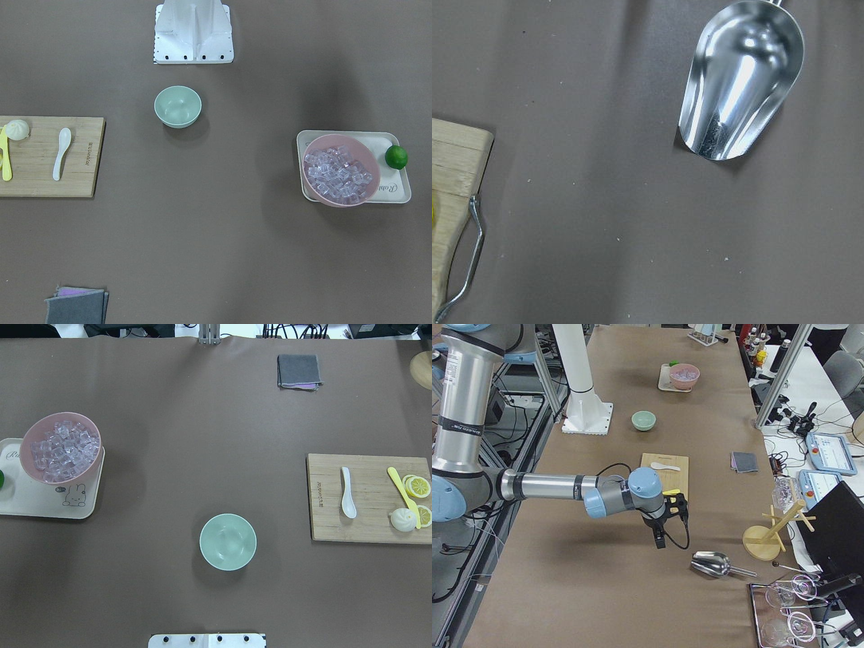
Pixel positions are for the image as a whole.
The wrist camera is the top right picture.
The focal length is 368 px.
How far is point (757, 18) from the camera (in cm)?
33.9
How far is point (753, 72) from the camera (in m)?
0.345
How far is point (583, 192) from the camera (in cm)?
35.4
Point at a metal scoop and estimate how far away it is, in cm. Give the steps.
Location: (742, 81)
Opposite edges: (696, 48), (791, 87)
Apparent span = sqrt((791 - 696)**2 + (87 - 48)**2) = 103 px
Physical span ~ 9.4 cm
Distance = focal length * physical span / apparent span = 368 * 9.4 / 103 = 33.6 cm
